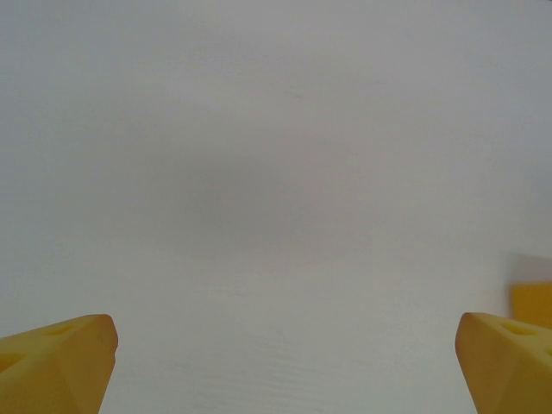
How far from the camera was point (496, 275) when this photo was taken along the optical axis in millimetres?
276

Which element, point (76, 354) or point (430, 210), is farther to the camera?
point (430, 210)

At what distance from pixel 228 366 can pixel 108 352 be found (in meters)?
0.13

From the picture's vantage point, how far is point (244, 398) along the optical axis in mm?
209

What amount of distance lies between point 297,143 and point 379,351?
0.550ft

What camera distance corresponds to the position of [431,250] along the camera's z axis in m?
0.27

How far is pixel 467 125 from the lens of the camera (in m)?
0.32

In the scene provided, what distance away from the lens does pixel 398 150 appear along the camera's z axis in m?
0.30

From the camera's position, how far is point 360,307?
0.798 ft

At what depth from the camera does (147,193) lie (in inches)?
9.38

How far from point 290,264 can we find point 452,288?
0.434ft

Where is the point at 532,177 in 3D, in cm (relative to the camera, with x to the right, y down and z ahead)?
(24.8, -2.8, 32.0)

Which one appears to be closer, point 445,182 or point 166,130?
point 166,130

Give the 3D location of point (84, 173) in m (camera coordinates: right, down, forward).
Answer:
(-0.131, -0.023, 0.234)

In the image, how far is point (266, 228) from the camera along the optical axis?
24.8 cm

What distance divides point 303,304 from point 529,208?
235 mm

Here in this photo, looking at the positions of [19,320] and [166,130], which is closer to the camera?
[19,320]

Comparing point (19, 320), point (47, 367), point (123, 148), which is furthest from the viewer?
point (123, 148)

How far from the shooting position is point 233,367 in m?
0.21

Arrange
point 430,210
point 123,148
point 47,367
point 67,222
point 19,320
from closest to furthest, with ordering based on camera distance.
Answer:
point 47,367 → point 19,320 → point 67,222 → point 123,148 → point 430,210

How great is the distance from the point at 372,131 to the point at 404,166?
42mm

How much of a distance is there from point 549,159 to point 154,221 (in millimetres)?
375

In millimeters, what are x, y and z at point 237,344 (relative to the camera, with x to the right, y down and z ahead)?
(-23, 89, 218)
